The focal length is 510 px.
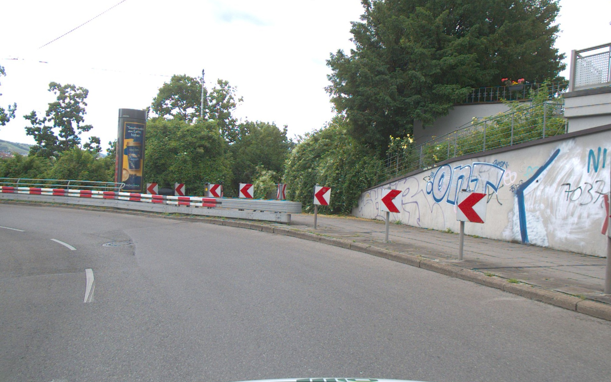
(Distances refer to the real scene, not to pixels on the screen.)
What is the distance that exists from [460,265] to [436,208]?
7320 mm

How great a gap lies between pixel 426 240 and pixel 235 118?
37947mm

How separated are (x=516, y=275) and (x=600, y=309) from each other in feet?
6.59

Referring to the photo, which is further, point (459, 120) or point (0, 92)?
point (0, 92)

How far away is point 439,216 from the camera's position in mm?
15661

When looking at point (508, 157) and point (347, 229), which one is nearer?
point (508, 157)

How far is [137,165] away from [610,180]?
22554mm

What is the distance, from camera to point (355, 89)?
763 inches

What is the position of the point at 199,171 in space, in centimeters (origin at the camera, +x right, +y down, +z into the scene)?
(-715, -103, 3317)

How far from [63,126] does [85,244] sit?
31.1 metres

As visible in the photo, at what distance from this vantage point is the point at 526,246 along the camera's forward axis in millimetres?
12143

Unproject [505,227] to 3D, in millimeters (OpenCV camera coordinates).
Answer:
(4965, 960, 13063)

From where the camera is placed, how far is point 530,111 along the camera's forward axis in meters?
15.0

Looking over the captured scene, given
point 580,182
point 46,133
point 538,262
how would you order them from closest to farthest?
point 538,262 < point 580,182 < point 46,133

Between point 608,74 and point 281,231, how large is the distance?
354 inches

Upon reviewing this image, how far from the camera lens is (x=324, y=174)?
2149 centimetres

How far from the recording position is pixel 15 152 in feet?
109

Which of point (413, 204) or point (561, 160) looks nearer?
point (561, 160)

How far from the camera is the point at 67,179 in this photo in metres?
32.2

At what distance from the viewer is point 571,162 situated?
11440 mm

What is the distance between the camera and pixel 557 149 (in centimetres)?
1193

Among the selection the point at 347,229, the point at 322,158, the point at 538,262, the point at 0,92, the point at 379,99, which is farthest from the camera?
the point at 0,92

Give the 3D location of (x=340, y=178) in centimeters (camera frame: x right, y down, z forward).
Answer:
(121, -35, 2069)
